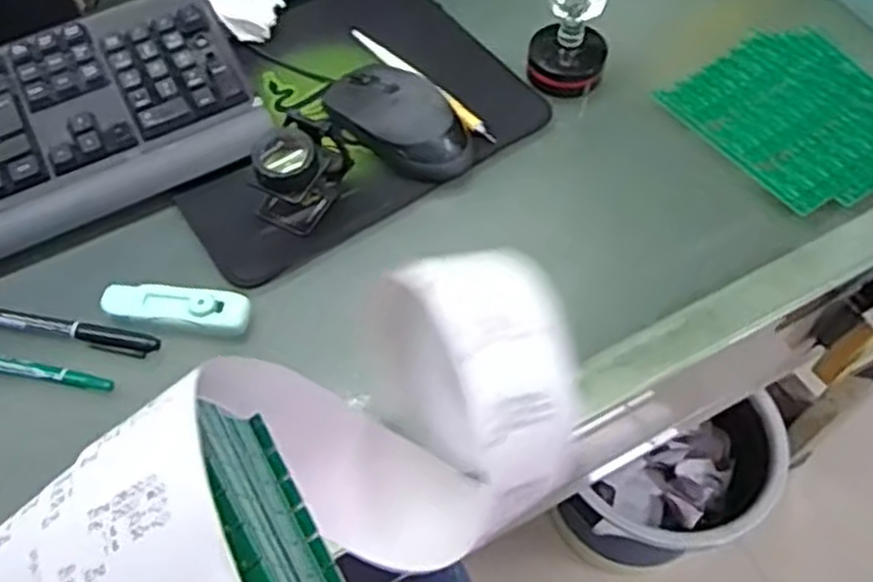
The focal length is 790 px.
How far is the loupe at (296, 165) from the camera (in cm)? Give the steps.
Edges: (333, 124), (261, 219)
Physical size ≈ 7.5 cm
Size in the image = √((333 - 261)² + (219 - 124)²) = 119 px
Depth = focal length · physical size / size in the image = 790 · 7.5 / 119 = 49.8 cm
